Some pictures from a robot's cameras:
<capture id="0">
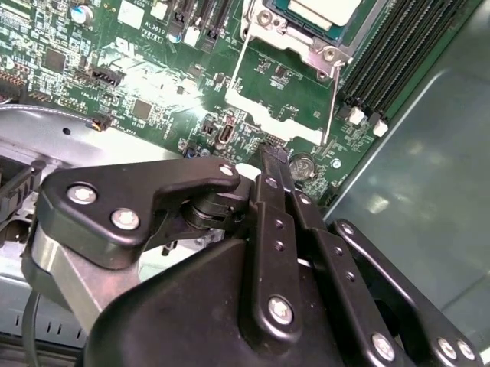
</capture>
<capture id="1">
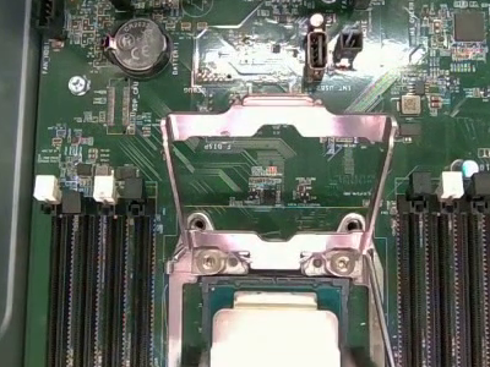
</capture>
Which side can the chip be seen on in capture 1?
right
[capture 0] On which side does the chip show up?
left
